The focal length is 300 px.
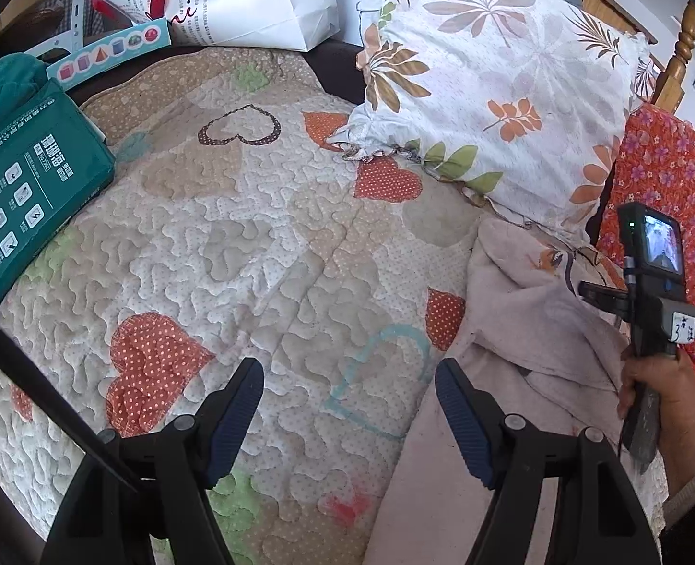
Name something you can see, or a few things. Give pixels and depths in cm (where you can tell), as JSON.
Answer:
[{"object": "quilt", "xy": [258, 250], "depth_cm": 23.8}, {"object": "pale pinkish-grey garment", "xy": [522, 346], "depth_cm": 24.4}, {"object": "green box", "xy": [28, 178]}, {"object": "white paper bag", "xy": [258, 5]}, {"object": "leaf-printed pillow", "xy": [498, 82], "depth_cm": 27.8}]

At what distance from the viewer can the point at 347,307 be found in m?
0.236

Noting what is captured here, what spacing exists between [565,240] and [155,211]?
52.3 cm

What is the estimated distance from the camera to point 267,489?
141mm

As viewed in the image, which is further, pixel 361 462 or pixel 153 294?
pixel 153 294

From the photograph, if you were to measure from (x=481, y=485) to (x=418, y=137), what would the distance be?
37.9 cm

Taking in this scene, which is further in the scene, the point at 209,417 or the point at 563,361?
the point at 563,361

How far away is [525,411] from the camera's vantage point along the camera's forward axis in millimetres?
211

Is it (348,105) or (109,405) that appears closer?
(109,405)

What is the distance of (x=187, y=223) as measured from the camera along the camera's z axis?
0.762 ft

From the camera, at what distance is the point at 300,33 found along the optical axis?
1.189ft

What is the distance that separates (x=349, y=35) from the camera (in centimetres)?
45.5

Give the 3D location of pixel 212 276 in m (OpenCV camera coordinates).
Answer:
(-0.106, -0.005, 0.215)

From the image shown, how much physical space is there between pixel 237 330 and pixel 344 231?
0.136 meters

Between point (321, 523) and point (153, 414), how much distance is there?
12.5 cm

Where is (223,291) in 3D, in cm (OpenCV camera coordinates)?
(-9.4, 0.7, 21.1)

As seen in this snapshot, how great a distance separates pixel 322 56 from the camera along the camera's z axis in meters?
0.421

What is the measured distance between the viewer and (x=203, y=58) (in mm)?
337
